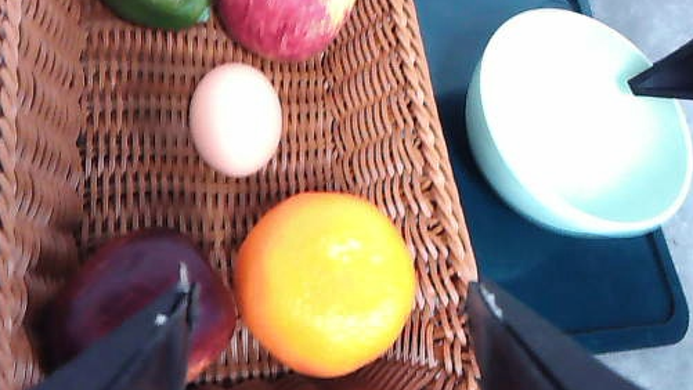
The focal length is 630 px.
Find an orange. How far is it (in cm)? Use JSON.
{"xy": [325, 280], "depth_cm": 25.0}
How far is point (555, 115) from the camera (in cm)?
41.3
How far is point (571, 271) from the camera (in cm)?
38.1
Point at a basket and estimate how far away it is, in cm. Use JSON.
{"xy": [89, 159], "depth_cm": 29.4}
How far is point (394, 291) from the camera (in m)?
0.257
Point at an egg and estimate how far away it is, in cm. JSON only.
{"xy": [235, 107], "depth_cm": 28.7}
